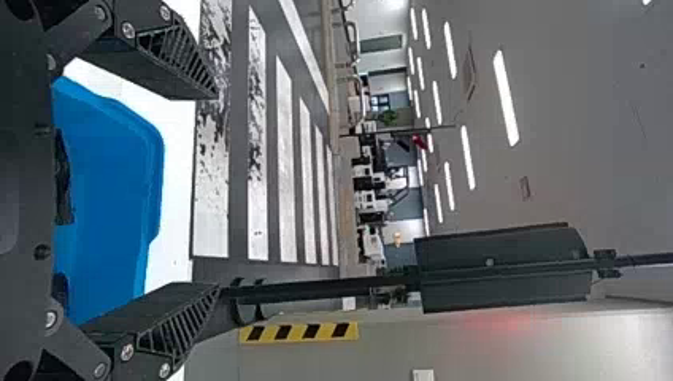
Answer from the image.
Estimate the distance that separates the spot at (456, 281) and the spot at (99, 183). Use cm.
About 142.1 centimetres, straight-line.
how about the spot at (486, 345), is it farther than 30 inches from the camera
yes
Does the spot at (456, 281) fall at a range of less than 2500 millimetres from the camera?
yes
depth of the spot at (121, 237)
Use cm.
That's 35.5 centimetres.
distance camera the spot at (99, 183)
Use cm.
Its depth is about 36.3 centimetres.
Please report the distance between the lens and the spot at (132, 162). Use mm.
Looks like 369 millimetres.
